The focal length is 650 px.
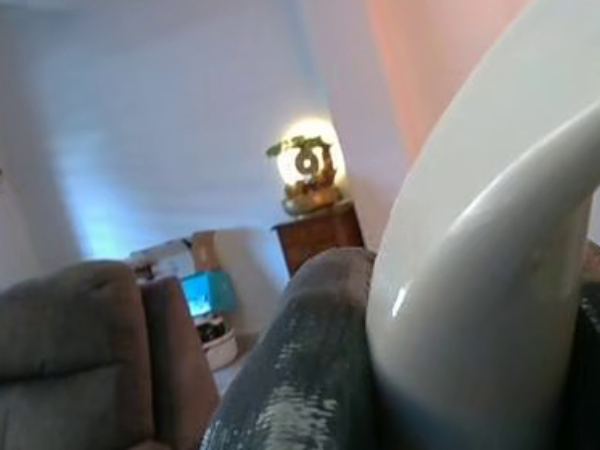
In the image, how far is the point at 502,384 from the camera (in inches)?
2.34

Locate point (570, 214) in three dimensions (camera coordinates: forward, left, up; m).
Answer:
(0.055, -0.023, 0.001)

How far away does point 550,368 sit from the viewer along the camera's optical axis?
0.061 m

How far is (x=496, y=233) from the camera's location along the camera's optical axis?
5.5 centimetres

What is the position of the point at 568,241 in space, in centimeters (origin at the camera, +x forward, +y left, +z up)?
(5.6, -2.4, -0.1)

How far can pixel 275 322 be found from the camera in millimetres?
72

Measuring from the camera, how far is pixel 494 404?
60 mm

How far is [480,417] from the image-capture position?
2.41 inches

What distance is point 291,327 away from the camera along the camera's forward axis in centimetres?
6.8

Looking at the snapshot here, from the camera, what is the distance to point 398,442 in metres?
0.066
